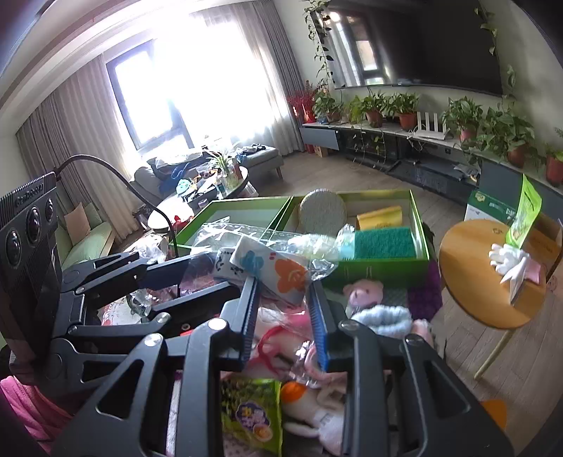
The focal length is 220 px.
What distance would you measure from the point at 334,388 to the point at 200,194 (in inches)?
43.21

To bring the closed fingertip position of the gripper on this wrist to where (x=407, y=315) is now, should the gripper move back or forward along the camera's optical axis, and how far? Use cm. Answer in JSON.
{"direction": "forward", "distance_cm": 7.8}

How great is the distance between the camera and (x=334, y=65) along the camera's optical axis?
163.1 centimetres

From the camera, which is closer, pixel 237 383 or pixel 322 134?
pixel 237 383

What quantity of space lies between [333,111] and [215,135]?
1428mm

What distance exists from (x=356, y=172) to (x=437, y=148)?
0.77 m

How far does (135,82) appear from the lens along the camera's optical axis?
1.64 metres

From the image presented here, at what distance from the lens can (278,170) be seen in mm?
2136

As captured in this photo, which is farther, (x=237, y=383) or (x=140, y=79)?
(x=140, y=79)

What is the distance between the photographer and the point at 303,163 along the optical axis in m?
2.38

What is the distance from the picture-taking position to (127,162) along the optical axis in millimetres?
1939

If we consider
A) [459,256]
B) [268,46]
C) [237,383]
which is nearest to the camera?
[237,383]

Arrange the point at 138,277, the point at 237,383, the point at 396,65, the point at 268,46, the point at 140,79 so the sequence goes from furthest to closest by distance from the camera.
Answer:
the point at 268,46 > the point at 140,79 > the point at 396,65 > the point at 237,383 > the point at 138,277

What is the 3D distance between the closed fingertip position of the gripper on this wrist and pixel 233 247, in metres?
0.04

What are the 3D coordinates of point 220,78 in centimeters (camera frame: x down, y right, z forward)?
(-182.2, -75.5, 206.2)

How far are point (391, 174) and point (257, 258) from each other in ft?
5.01

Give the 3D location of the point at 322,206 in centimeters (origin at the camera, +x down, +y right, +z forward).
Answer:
(-4.8, 8.4, 45.6)

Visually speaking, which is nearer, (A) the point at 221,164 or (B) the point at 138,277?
(B) the point at 138,277

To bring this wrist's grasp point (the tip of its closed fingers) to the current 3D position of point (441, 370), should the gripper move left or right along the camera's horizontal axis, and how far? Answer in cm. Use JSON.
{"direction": "right", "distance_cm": 5.0}

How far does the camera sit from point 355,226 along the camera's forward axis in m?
0.45

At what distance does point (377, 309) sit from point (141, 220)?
8.539ft

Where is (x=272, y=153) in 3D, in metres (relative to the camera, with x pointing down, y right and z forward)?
(-0.726, -0.104, 1.974)

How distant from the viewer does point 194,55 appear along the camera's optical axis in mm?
1798

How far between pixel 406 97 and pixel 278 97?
1.74 metres

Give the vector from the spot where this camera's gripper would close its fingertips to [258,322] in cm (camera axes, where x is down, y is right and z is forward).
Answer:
(7.6, -3.1, 11.4)

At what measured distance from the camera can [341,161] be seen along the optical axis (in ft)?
6.92

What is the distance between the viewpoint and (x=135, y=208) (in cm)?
219.3
